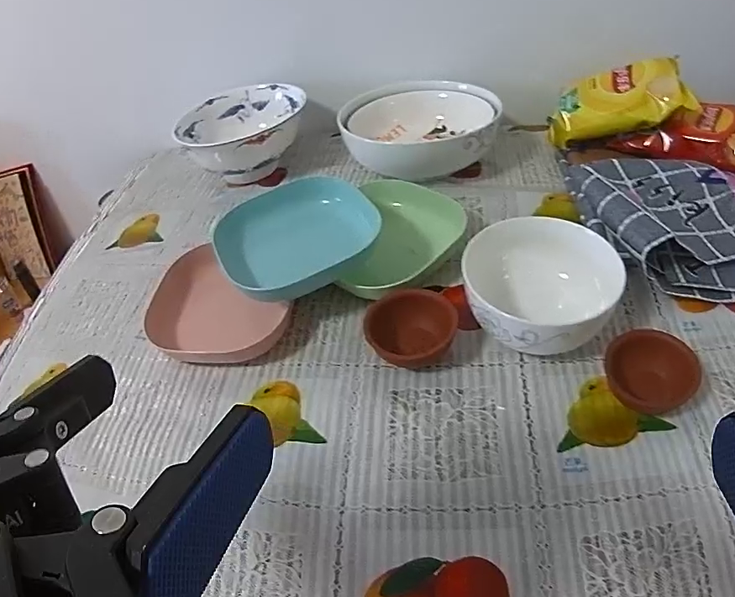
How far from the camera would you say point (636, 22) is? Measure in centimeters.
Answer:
Close to 56 cm.
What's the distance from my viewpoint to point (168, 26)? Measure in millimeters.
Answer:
That's 649 mm.
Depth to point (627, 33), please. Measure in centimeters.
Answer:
I'd estimate 57 cm.
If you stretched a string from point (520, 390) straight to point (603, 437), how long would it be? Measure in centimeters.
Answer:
Approximately 7 cm.
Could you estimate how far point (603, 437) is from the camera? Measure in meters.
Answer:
Somewhere near 0.31 m.
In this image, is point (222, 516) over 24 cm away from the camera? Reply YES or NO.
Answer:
NO
